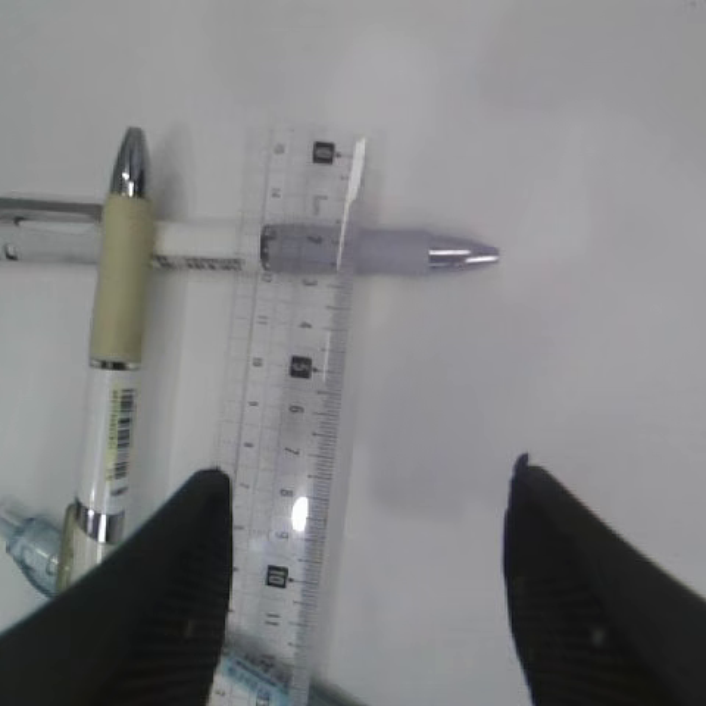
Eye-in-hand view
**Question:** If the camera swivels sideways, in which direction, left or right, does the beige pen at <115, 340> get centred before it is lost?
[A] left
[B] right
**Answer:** A

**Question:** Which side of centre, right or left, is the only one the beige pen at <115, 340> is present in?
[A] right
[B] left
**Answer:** B

